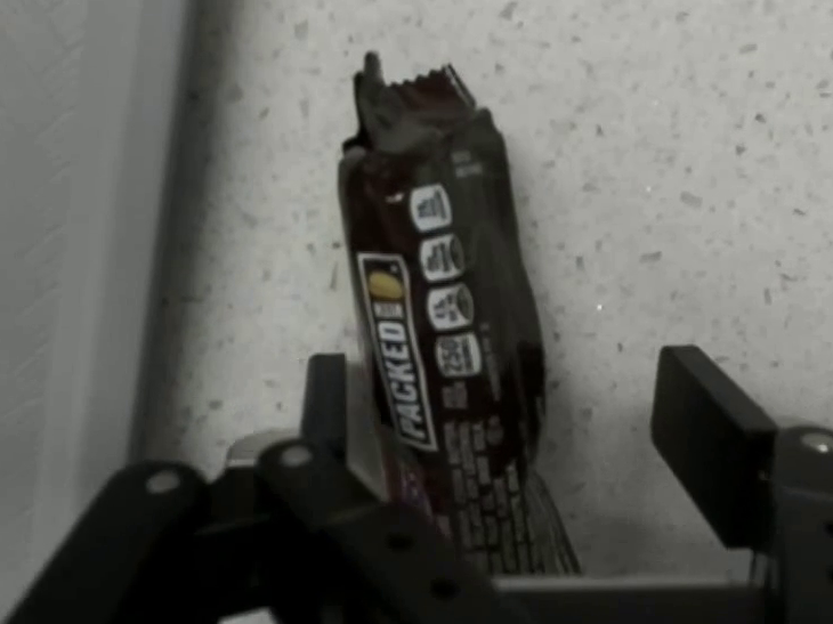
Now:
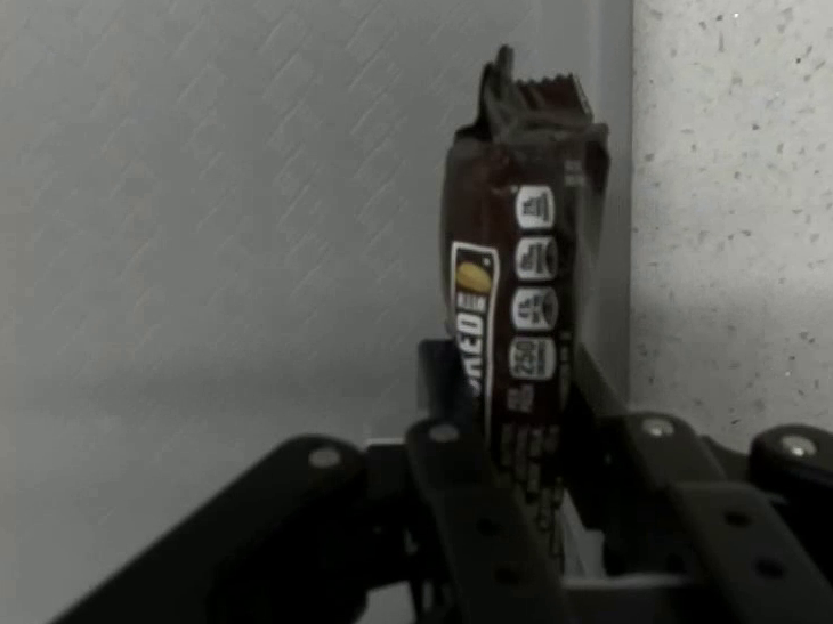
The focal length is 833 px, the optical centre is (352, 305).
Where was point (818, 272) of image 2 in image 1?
hidden
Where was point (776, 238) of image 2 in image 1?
hidden
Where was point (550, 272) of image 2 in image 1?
moved
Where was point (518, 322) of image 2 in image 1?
moved
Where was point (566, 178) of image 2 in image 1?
moved
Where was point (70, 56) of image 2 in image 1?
out of view
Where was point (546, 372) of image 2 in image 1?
moved
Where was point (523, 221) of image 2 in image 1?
moved
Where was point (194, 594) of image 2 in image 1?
on the gripper
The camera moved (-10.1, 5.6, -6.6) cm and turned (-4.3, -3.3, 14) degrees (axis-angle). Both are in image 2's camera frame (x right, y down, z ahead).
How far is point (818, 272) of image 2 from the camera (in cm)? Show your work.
Match in image 1: hidden, so can't triangulate
Estimated depth ≈ 25.4 cm
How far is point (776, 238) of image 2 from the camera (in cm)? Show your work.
Match in image 1: hidden, so can't triangulate
Estimated depth ≈ 25.1 cm
